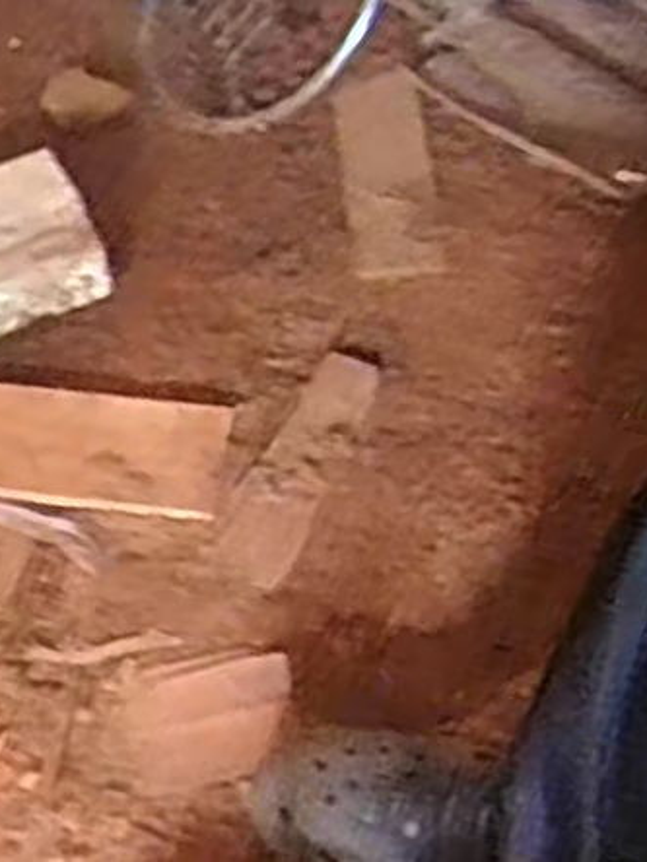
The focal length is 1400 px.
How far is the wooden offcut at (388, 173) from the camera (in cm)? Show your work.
Edge pixels: (375, 74), (398, 278)
Actual size ~ 17.8 cm
Size in the image = sqrt((398 - 375)**2 + (278 - 74)**2) = 205 px
Depth = focal length * actual size / size in the image = 1400 * 17.8 / 205 = 121.6 cm
